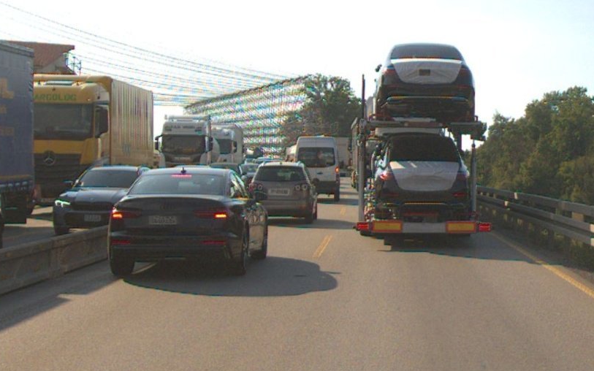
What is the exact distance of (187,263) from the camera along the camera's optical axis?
604 inches

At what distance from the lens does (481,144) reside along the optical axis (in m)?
25.1

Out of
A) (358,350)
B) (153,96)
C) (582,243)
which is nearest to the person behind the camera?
(358,350)

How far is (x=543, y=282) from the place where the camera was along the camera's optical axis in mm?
15402

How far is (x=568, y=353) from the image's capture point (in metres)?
9.77

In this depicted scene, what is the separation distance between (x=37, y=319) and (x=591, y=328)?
548 cm

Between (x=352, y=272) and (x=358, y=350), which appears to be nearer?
(x=358, y=350)

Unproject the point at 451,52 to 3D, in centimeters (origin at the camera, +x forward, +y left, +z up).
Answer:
(2154, -284, 234)

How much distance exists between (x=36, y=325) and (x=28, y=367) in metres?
2.52

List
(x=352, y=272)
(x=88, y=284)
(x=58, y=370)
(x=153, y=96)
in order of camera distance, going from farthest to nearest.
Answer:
(x=153, y=96) > (x=352, y=272) > (x=88, y=284) > (x=58, y=370)

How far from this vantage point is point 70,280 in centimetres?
1613

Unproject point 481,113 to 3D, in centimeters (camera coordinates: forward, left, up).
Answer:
(2219, -350, 130)

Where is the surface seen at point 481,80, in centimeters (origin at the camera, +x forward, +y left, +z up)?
(2138, -337, 183)

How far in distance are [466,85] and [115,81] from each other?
713 inches

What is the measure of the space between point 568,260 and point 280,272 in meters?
5.29

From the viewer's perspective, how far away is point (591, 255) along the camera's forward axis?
19.1 meters

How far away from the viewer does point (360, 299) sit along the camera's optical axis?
13693mm

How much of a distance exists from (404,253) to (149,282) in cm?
653

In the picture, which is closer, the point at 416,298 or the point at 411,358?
the point at 411,358

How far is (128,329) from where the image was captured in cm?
1125

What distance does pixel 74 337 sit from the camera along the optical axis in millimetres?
10875

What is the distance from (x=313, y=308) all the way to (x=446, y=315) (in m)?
1.54

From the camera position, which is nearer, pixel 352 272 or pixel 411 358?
pixel 411 358
